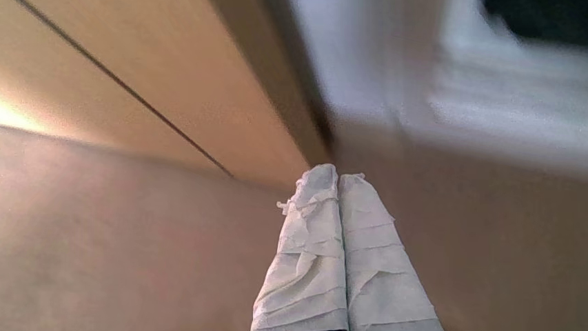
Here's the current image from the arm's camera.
The scene depth at the beige wooden panel at x=138, y=50 is 36.7 cm.
Between the spot at x=228, y=167 and the spot at x=61, y=133, the one more in the foreground is the spot at x=228, y=167.
In terms of distance to the camera, between the spot at x=52, y=262 and the spot at x=475, y=184 the larger belongs to the spot at x=52, y=262.
The distance between the lens and the spot at x=518, y=127 is 60.4 cm.
Relative to the camera, the spot at x=157, y=259 sits at a depth of 71.7 cm.
The spot at x=112, y=7 sits 31.4 cm from the camera.
A string stretched from the beige wooden panel at x=138, y=50 to the spot at x=228, y=167 would measure 32.8 cm.
As the crow flies, the spot at x=112, y=7 to the spot at x=518, y=127 is 51.8 cm.
